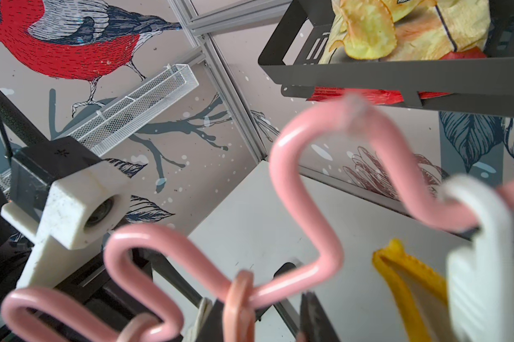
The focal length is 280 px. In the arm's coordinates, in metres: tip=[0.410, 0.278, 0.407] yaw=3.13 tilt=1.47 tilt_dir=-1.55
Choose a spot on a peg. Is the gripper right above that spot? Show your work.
Peg: pixel (243, 312)
Where the gripper would land: (265, 303)
Offset right in the picture ≈ -0.001 m
Offset up in the picture ≈ -0.011 m
Picture right, in the arm's axes = (cos(yaw), sin(yaw)) = (cos(3.13), sin(3.13)) = (-1.000, 0.012)
Picture up, in the arm's axes = (-sin(yaw), cos(yaw)) = (-0.012, -1.000)
Move = offset right × picture right + offset up × picture up = -0.001 × (-1.000, 0.012) + (-0.011) × (-0.012, -1.000) = (0.001, 0.011) m
Target = tip + move = (0.410, 0.278) + (0.001, 0.011) = (0.411, 0.289) m
Length of the move = √(0.001² + 0.011²) = 0.011 m
Lined up (within 0.02 m)? 0.011 < 0.02, so yes
